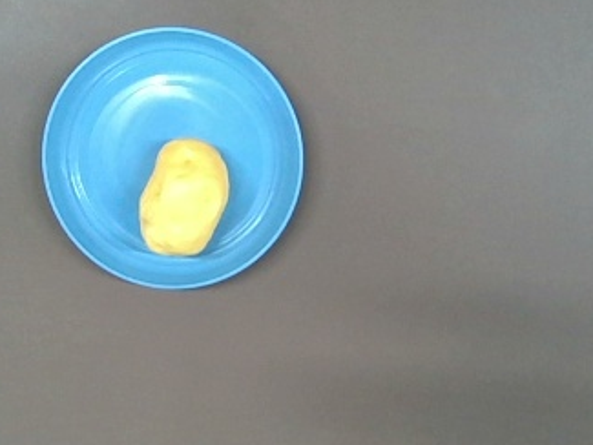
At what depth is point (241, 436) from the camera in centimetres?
58.7

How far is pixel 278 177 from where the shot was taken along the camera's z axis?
1.771ft

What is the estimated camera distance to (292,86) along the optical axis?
0.546 m

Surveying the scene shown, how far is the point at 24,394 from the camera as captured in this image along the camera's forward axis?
1.870 ft

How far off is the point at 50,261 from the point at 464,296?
1.098 feet

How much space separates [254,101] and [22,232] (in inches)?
8.38

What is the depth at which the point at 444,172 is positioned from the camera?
56.4 cm

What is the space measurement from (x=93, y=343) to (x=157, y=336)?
0.053 metres

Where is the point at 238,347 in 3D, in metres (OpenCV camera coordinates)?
(-0.049, 0.102, 0.575)

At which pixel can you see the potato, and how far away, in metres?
(185, 196), 0.506 metres

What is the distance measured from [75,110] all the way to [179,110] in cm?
7.9

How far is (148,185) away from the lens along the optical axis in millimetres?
516

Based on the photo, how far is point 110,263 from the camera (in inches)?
21.30

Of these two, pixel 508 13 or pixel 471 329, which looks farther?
pixel 471 329

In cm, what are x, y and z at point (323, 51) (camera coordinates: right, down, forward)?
(2.0, -13.0, 54.4)

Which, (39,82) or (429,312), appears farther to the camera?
(429,312)

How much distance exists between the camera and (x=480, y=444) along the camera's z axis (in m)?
0.601
